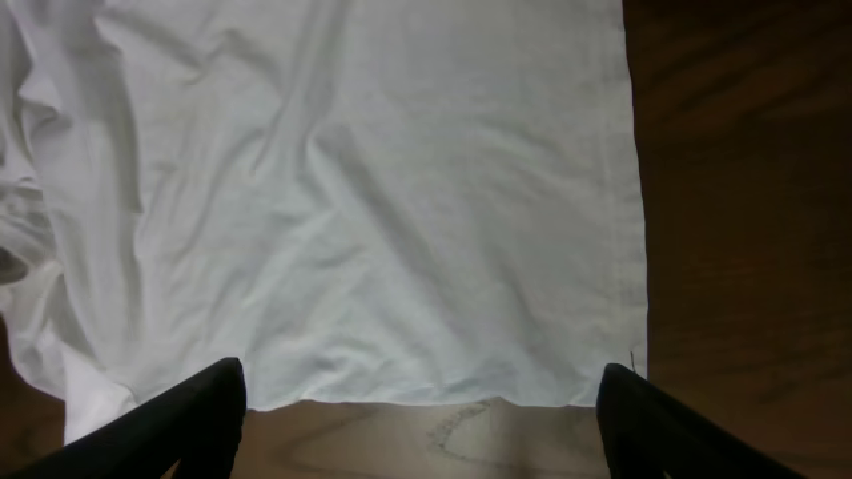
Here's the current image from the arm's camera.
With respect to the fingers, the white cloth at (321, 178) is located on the left.
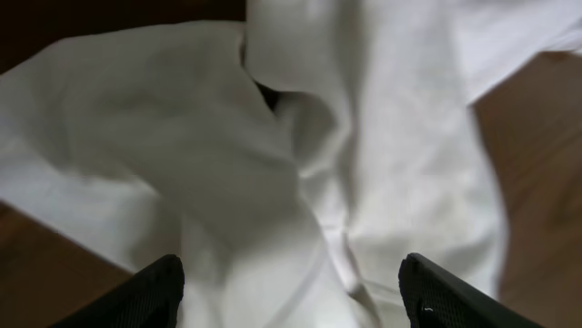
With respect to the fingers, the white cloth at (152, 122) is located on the left.
